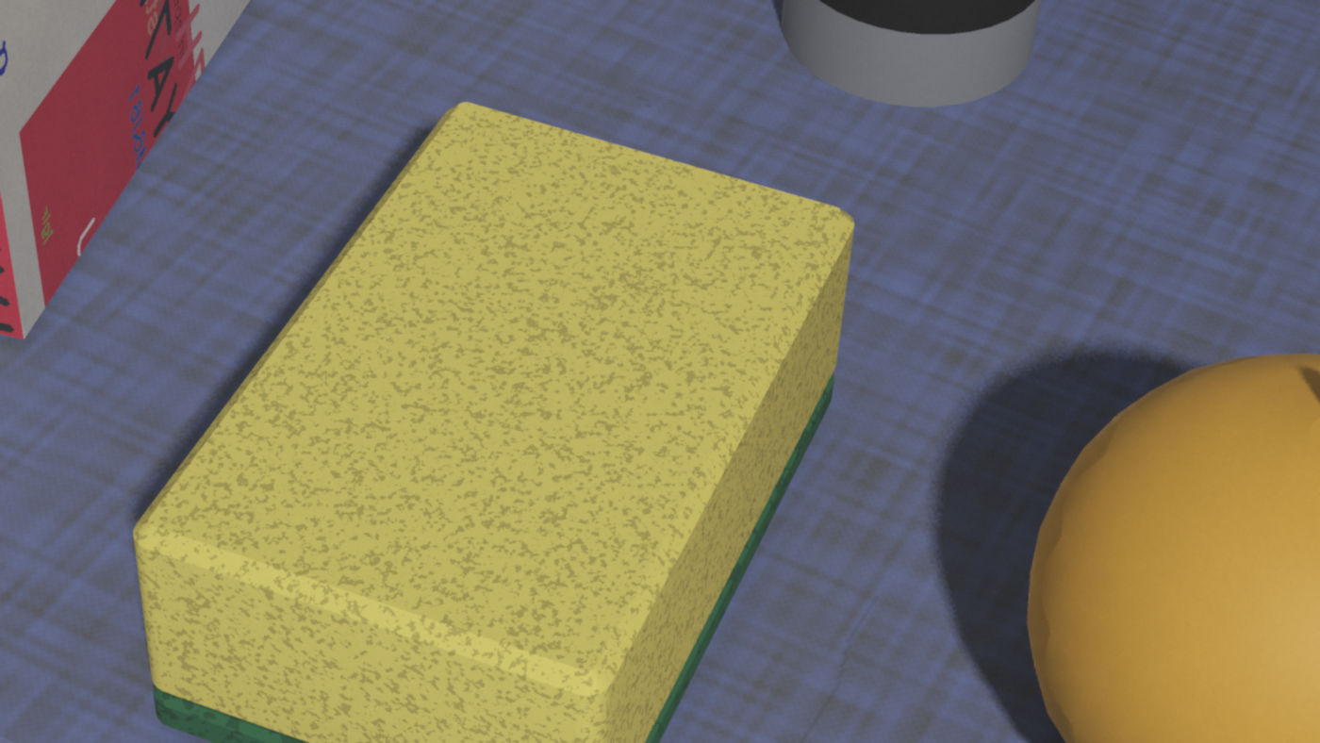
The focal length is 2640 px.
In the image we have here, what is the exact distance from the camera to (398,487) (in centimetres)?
32.2

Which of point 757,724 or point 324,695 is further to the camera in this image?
point 757,724

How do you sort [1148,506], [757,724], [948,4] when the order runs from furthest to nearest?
[948,4] → [757,724] → [1148,506]

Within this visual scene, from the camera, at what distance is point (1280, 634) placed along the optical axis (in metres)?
0.293

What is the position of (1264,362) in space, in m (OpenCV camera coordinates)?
(0.073, -0.001, 0.319)

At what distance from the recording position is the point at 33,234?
38.5cm

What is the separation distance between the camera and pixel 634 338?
1.128ft

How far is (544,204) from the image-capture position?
363 mm

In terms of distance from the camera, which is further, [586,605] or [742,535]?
[742,535]

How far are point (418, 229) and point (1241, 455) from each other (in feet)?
0.385

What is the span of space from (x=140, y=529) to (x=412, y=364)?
0.139 feet

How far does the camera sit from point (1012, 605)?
362 millimetres

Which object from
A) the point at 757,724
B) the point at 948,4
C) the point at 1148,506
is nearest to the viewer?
the point at 1148,506

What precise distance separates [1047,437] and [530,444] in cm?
9.3

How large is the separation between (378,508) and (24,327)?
95 millimetres

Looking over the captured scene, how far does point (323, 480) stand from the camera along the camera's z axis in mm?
322

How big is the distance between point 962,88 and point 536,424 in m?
0.140

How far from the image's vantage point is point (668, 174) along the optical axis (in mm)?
369

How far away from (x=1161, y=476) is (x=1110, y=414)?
0.282 feet

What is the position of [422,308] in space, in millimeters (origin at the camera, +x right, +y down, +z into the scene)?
(-31, -8, 346)

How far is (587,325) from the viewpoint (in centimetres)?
34.5

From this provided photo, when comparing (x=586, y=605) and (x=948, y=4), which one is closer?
(x=586, y=605)

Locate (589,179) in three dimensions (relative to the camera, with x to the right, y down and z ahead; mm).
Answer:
(-10, -27, 367)
